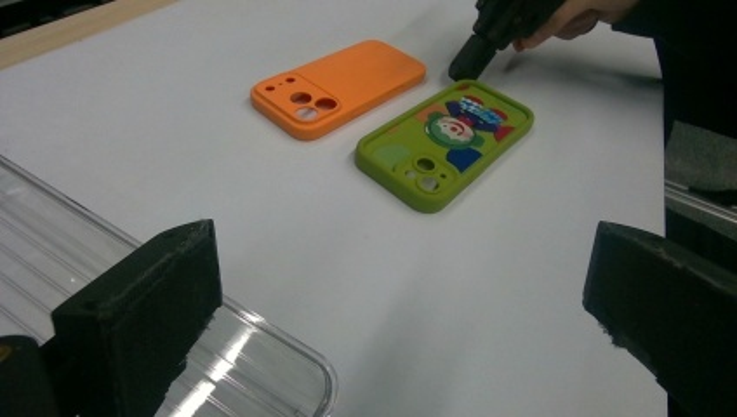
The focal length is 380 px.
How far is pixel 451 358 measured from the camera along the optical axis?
0.19 m

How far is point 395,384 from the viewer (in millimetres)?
176

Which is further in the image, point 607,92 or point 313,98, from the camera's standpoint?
point 607,92

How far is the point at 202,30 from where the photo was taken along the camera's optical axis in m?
0.38

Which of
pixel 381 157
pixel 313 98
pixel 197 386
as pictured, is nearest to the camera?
pixel 197 386

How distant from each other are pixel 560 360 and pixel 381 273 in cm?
10.2

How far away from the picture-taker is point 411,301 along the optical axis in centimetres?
20.5

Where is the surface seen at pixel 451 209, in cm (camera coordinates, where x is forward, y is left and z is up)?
(25.1, -5.5, 0.0)

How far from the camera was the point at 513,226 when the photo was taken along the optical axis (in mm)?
247

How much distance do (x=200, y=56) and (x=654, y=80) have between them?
1.509 feet

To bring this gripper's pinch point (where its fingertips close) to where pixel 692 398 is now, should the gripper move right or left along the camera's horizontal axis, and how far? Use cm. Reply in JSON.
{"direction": "right", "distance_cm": 4.8}

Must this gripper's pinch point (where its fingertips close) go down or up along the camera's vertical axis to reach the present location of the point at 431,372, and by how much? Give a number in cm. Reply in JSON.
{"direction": "down", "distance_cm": 7.2}

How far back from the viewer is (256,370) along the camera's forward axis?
0.568 feet

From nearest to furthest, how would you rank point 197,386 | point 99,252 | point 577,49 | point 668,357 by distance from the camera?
point 668,357 → point 197,386 → point 99,252 → point 577,49

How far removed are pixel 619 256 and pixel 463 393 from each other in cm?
12.5

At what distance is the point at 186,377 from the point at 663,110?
0.45m

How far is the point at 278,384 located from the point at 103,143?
208mm

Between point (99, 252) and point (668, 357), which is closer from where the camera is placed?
point (668, 357)

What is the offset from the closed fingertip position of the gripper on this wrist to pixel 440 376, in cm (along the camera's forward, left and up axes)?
(6.7, -2.5, -7.3)

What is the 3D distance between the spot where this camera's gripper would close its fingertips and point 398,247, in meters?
0.12

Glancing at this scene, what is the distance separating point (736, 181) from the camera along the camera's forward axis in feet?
4.20

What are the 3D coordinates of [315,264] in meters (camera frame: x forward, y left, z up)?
(0.213, 0.030, -0.032)

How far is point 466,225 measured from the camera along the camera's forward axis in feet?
0.80

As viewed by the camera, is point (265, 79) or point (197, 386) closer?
point (197, 386)

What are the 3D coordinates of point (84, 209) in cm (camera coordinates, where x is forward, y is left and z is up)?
(22.1, 16.8, 0.0)

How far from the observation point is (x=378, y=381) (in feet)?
0.58

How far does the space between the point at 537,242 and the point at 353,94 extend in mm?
178
